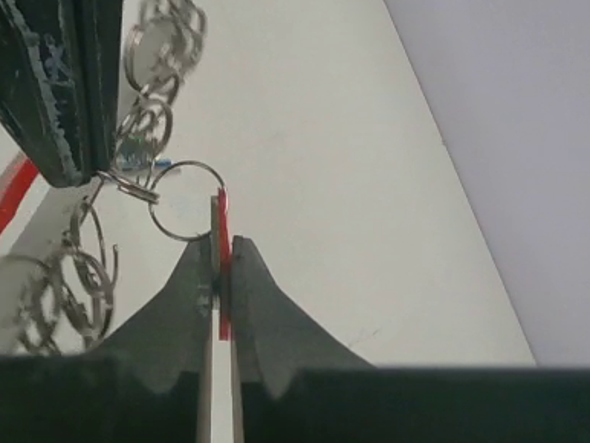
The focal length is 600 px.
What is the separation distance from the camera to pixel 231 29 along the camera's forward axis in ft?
1.81

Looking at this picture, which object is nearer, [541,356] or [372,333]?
[372,333]

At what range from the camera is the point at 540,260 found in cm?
76.5

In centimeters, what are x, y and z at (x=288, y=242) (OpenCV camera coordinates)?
(-0.7, 1.9, 56.5)

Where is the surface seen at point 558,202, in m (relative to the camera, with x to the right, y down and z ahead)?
(0.298, -0.023, 0.714)

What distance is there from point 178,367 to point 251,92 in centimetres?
50.8

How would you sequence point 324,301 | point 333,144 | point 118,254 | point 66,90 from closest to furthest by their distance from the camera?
point 66,90, point 118,254, point 324,301, point 333,144

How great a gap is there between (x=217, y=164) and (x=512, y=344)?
0.49 meters

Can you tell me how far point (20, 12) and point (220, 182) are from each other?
0.43m

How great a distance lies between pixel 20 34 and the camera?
0.10 meters

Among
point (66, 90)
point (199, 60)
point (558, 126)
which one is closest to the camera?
point (66, 90)

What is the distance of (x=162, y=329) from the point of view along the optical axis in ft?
0.29

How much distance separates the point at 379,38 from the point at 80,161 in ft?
2.08

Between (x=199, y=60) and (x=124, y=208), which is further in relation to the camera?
(x=199, y=60)

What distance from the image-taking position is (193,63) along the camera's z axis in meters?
0.52

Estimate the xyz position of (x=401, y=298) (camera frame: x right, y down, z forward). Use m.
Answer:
(0.112, 0.082, 0.666)

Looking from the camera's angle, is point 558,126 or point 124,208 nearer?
point 124,208

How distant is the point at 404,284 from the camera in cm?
67.1

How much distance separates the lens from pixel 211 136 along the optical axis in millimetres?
520

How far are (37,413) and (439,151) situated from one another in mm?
751

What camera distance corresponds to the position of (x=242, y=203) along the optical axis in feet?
1.76

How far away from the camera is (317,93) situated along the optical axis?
0.62 m

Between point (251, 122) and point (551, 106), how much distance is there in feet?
1.11
